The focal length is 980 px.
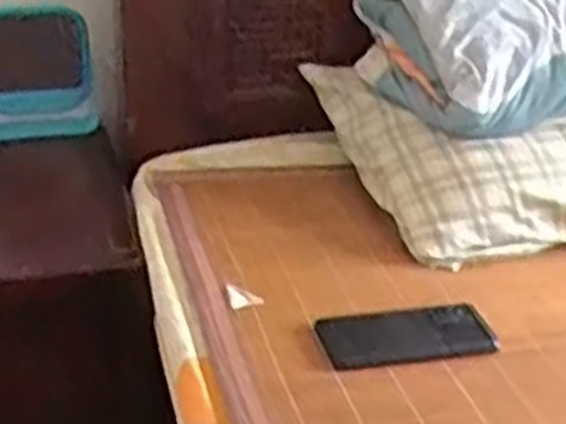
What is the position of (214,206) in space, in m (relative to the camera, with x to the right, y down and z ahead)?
(-0.076, -0.006, 1.093)

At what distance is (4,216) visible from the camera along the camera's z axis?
126.9cm

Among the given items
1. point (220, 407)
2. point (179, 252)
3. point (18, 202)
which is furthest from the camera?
point (18, 202)

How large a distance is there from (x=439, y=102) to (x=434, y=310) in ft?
0.829

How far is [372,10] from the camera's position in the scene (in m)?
1.198

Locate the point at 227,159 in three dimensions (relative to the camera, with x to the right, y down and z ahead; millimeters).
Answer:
(-68, -64, 1206)

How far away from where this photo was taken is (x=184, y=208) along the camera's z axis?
1.083 metres

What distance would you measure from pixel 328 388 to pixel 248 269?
184mm

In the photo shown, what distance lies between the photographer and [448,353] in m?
0.895

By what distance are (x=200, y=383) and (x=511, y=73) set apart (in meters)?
0.499

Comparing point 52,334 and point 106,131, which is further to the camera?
point 106,131

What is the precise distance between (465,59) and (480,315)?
0.291 metres

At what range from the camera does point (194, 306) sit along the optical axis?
935 mm

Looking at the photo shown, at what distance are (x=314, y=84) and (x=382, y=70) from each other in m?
0.115

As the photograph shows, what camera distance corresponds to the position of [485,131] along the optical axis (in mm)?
1086

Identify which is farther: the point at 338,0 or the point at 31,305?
the point at 338,0

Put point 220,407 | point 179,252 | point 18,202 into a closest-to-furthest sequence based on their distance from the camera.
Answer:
1. point 220,407
2. point 179,252
3. point 18,202

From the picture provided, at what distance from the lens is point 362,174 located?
1.151 m

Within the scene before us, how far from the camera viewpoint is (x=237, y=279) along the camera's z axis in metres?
0.954

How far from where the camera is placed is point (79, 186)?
131.9 cm

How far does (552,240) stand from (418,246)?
0.152 m

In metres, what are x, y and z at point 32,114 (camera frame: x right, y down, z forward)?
(-0.318, -0.123, 1.253)

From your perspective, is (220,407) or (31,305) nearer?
(220,407)
